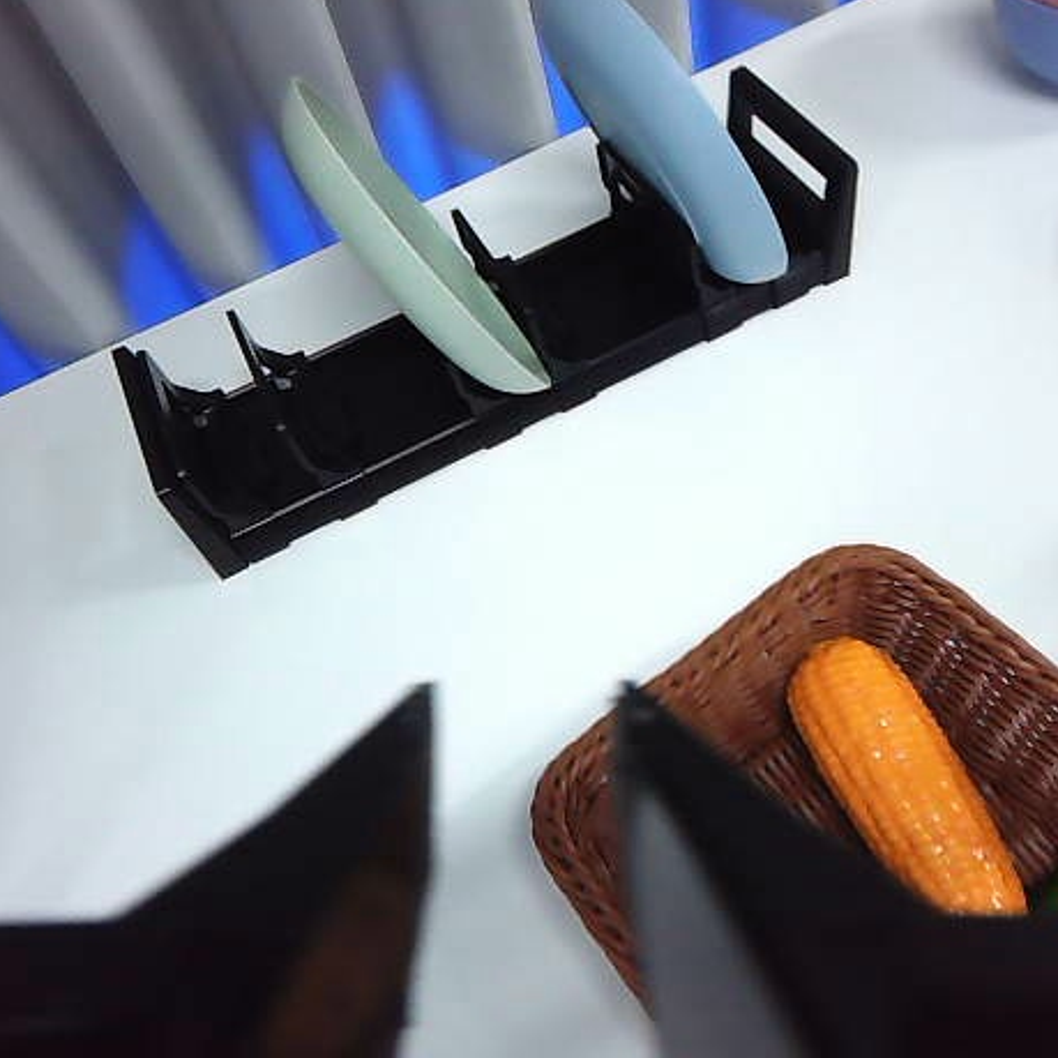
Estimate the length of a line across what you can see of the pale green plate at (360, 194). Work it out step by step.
Real span ≈ 17.8 cm
Edges: (283, 106), (525, 390)
Span in pixels = √((525 − 283)² + (390 − 106)²) = 373 px
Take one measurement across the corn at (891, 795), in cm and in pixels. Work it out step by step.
Real span ≈ 4.5 cm
Edges: (854, 820), (955, 755)
Span in pixels = √((955 − 854)² + (820 − 755)²) = 120 px
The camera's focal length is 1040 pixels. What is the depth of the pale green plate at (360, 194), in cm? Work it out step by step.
Distance = focal length × real span / span in pixels = 1040 × 17.8 / 373 = 49.6 cm
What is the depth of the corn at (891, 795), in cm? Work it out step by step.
Distance = focal length × real span / span in pixels = 1040 × 4.5 / 120 = 39.0 cm
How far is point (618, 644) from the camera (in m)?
0.518
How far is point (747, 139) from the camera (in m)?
0.651
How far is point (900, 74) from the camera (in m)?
0.735
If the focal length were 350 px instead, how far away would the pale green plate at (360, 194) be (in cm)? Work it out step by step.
Distance = focal length × real span / span in pixels = 350 × 17.8 / 373 = 16.7 cm
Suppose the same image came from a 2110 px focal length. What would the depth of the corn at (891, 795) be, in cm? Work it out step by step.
Distance = focal length × real span / span in pixels = 2110 × 4.5 / 120 = 79.1 cm
